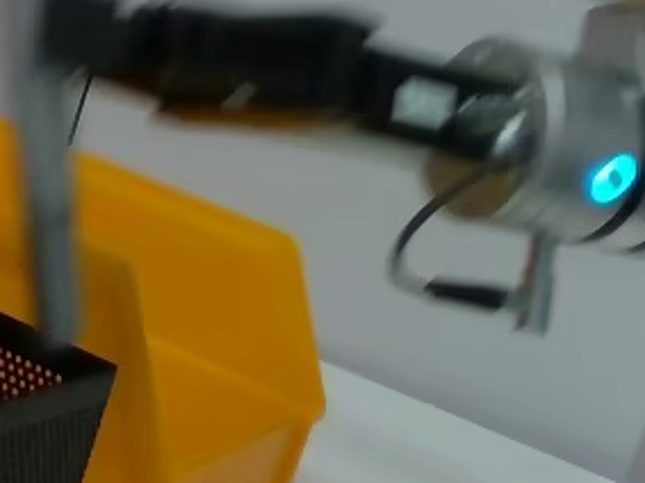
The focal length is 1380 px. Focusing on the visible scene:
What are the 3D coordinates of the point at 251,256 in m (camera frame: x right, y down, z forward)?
(-0.028, 0.006, 0.551)

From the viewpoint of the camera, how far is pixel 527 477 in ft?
2.50

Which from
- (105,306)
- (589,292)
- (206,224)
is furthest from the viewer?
(589,292)

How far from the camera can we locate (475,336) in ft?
2.81

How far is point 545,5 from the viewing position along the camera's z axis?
817 mm

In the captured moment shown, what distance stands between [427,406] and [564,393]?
0.09 meters

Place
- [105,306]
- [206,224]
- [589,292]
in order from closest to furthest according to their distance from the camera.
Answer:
[105,306]
[206,224]
[589,292]

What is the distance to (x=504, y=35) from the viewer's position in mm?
826

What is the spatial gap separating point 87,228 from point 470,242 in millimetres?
332

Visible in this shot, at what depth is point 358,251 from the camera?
0.86 m

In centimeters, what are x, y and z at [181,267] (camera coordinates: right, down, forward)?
(-5.7, 1.1, 56.1)

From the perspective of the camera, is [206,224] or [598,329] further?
[598,329]

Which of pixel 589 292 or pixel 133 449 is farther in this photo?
pixel 589 292

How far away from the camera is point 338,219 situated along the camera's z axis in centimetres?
86.5

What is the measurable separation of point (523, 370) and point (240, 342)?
0.34 m

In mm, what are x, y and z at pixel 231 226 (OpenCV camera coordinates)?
(-36, -6, 554)

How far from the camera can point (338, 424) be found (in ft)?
2.45

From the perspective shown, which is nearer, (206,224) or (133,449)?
(133,449)

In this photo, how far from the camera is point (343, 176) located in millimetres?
860

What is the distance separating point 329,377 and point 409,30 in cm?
21.4

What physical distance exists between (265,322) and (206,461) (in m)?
0.10

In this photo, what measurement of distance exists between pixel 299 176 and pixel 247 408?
33.7cm

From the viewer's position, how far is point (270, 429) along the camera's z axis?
20.00 inches
